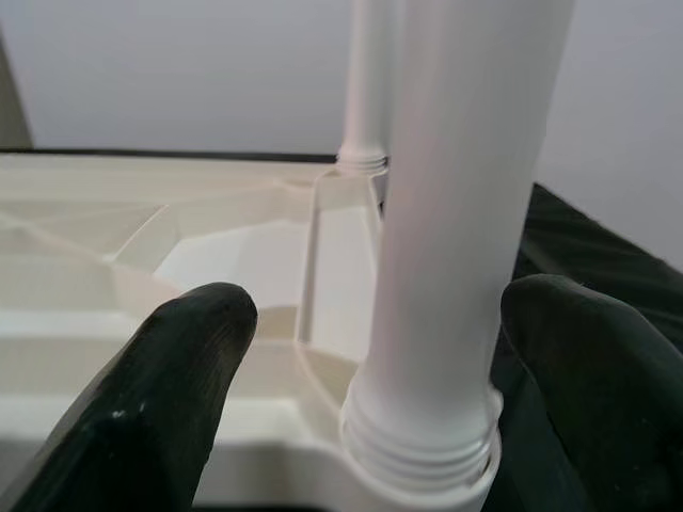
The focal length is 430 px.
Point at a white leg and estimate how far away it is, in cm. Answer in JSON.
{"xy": [480, 58], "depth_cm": 8.3}
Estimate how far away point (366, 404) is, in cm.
11.6
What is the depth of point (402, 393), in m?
0.109
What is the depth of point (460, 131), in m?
0.088
